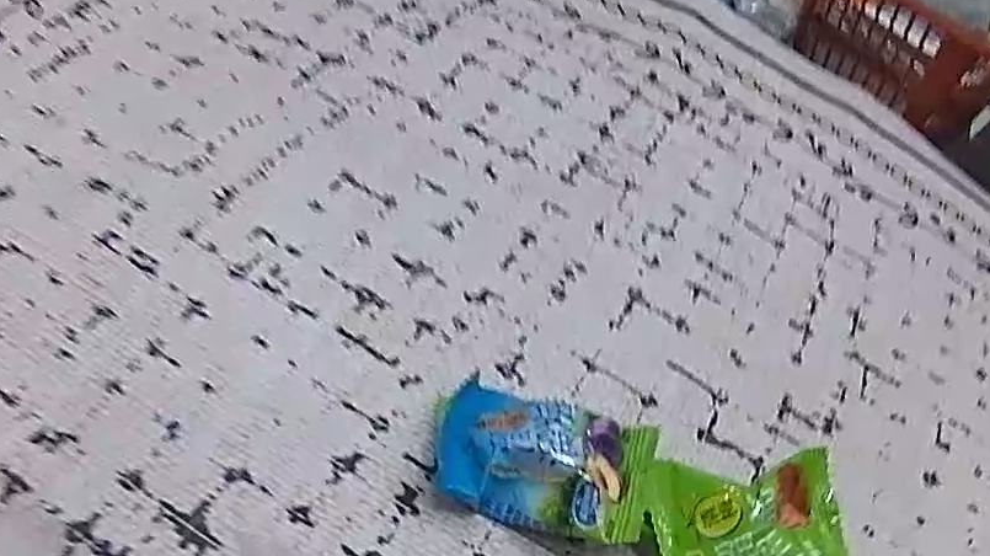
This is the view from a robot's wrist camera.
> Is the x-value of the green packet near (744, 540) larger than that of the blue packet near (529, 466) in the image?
Yes.
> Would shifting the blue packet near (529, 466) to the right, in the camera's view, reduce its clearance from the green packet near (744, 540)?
Yes.
